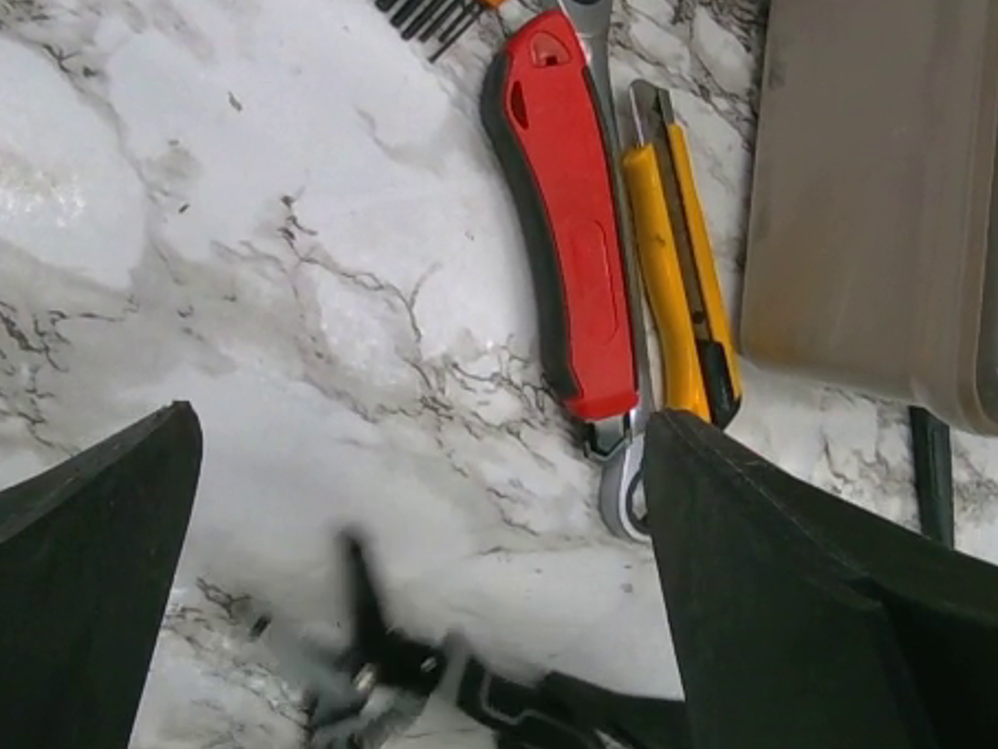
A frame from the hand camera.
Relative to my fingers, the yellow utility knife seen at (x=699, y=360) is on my right.
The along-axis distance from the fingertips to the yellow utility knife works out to 4.8 in.
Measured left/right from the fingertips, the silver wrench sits 2.0 in to the right.
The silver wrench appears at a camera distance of 12.4 in.
